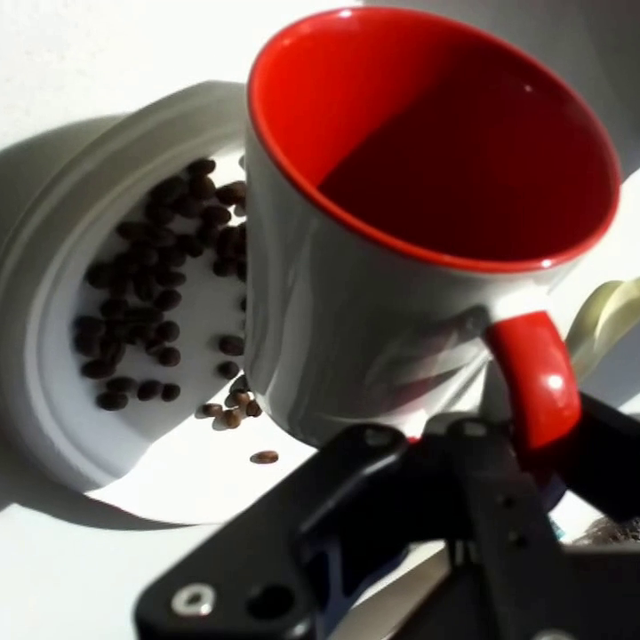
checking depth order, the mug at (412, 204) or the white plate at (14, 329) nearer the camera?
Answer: The mug.
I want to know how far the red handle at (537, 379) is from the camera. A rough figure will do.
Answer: 13 cm.
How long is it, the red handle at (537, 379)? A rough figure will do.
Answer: 3 cm.
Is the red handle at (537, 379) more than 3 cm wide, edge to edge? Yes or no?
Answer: No.
